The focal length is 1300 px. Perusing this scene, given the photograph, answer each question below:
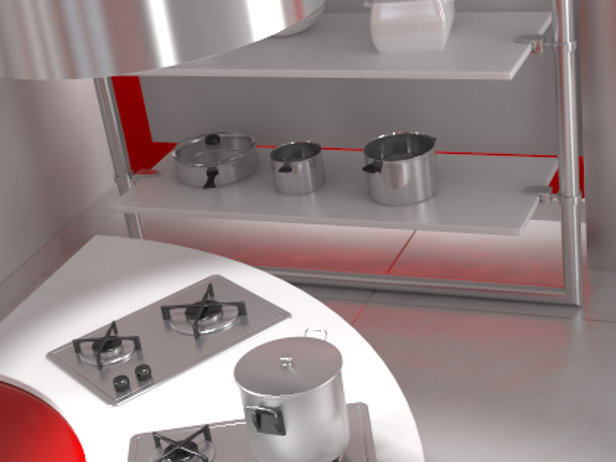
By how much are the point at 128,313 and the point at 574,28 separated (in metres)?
2.04

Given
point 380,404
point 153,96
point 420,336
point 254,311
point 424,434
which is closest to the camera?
point 380,404

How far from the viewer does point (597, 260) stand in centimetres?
453

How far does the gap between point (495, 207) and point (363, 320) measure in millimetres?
634

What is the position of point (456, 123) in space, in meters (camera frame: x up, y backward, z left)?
(0.37, -4.58, -0.52)

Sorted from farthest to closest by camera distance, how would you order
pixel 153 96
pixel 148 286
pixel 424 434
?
pixel 153 96 > pixel 424 434 > pixel 148 286

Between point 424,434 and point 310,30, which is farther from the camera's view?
point 310,30

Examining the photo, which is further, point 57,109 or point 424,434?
point 57,109

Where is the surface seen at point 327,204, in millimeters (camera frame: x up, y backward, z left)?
(87, -4358, -66)

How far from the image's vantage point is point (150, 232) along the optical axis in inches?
210

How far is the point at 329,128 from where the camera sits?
4.79 m

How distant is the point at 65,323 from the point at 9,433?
10.6 inches

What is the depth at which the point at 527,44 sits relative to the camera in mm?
3968

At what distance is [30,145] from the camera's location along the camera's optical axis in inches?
198

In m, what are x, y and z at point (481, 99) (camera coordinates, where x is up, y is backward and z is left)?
(0.45, -4.50, -0.60)

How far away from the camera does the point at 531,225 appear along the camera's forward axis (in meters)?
4.92

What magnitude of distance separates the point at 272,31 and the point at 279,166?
2434mm

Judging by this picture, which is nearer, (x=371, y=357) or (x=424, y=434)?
(x=371, y=357)

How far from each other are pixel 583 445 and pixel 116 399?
5.33 feet

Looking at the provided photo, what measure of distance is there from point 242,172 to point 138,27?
2721mm

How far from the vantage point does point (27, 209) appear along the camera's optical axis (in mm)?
5037

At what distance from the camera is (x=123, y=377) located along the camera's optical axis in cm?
260

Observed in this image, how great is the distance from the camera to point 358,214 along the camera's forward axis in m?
4.25
